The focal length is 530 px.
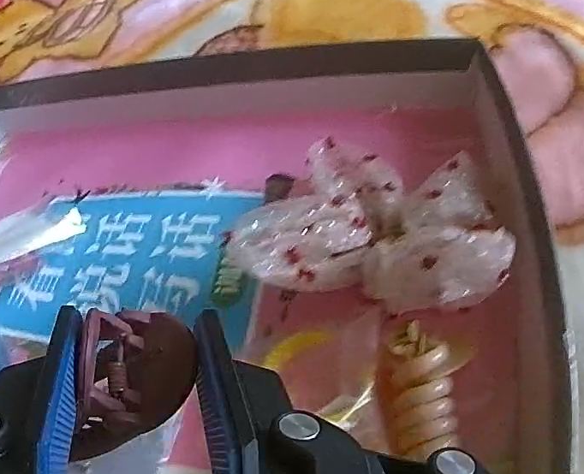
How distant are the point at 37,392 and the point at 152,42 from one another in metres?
0.325

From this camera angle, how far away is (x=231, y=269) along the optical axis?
0.203 meters

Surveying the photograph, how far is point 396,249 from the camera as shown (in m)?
0.150

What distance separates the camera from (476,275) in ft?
0.434

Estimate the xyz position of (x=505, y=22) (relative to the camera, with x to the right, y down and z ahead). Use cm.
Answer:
(15.0, -13.2, 30.8)

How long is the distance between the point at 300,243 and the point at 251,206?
0.068 m

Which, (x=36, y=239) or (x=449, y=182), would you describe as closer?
(x=449, y=182)

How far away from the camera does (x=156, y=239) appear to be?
21.9 centimetres

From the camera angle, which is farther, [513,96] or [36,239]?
[513,96]

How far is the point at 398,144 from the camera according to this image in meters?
0.240

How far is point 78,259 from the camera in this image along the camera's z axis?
217 mm

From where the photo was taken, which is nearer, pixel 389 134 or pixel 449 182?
pixel 449 182

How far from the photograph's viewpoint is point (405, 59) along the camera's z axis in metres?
0.242

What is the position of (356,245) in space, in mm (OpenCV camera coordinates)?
(21, 3, 169)

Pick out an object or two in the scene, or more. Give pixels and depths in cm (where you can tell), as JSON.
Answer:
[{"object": "shallow box", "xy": [229, 79], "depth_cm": 26.2}, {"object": "blue booklet", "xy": [143, 250], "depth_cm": 21.6}, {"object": "tan spiral clip", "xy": [421, 387], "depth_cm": 14.1}, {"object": "spotted sheer bow", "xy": [374, 233]}]

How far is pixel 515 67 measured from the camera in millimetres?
275

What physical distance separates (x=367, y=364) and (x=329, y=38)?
0.229m

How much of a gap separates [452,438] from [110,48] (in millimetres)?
349
